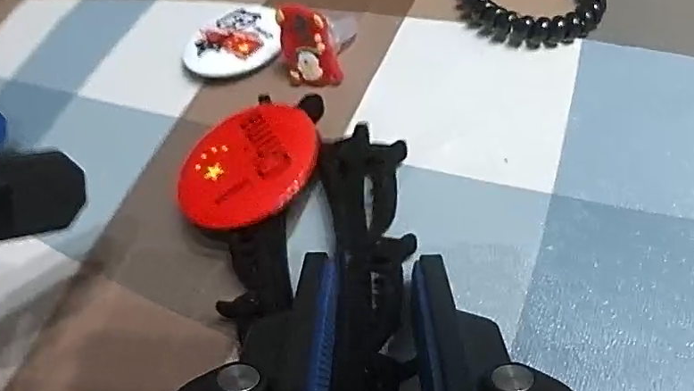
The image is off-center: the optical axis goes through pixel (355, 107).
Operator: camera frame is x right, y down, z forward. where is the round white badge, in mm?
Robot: (-48, -32, 199)
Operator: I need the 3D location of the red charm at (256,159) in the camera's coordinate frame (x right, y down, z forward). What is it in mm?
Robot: (-31, 8, 144)
